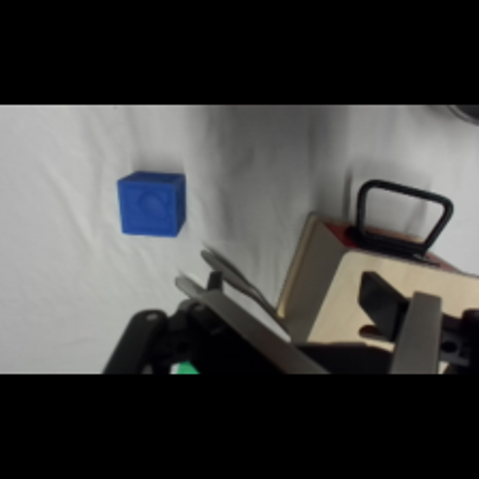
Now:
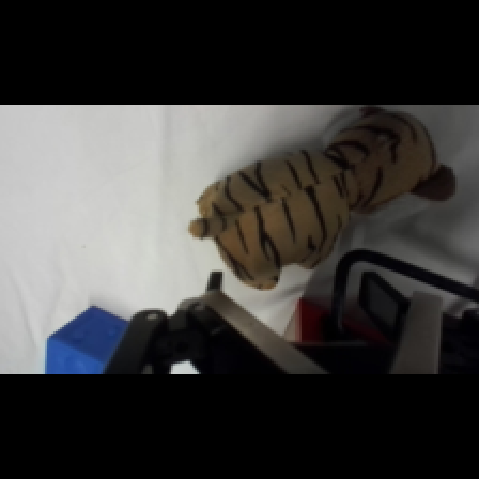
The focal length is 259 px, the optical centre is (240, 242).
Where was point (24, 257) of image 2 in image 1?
[53, 143]
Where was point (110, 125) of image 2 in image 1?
out of view
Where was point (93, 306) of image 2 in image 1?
[136, 169]
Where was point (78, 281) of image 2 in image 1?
[115, 146]
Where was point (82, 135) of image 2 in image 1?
out of view
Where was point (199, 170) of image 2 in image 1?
out of view
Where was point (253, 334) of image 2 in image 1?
on the gripper
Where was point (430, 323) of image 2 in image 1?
on the gripper
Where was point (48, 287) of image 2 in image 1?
[86, 167]
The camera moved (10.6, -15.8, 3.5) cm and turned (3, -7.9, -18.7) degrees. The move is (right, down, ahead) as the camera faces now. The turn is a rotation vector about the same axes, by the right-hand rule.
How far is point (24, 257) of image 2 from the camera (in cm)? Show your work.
Match in image 1: (53, 143)
Lens distortion: small
Without the rotation = (53, 143) rotated by (-3, 7.9, 18.7) degrees = (140, 121)
Parallax in y = 121 - 257 = -136 px
Pixels from centre = 121 - 242 = -121 px
Depth = (focal length * move down - pixels from centre * move ahead) / parallax = (259 * (-15.8) - (-121) * 3.5) / (-136) = (-4092.2 - (-423.5)) / (-136) = -3668.7 / (-136) = 27.0 cm
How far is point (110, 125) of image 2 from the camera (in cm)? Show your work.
Match in image 1: out of view, so can't triangulate
Estimated depth ~ 20.0 cm
